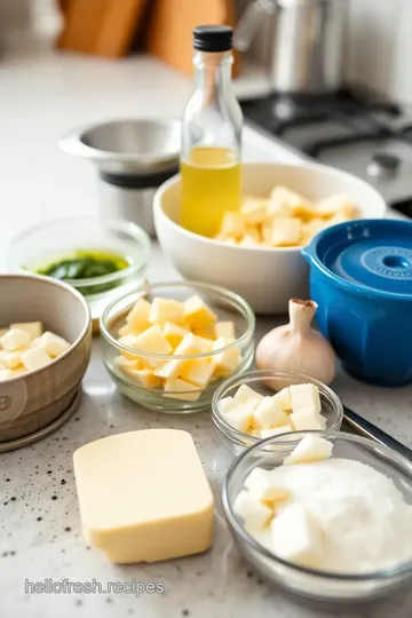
1. Range to the stainless steel pot at (128, 164)? Use metres.
approx. 1.039 m
2. Range to the block of butter at (143, 496)? Use metres.
approx. 0.749 m
3. Range to the small glass bowl with butter cube at (176, 343)? Use metres.
approx. 0.869 m
4. Range to the small glass bowl at (180, 293)? Use metres.
approx. 0.949 m
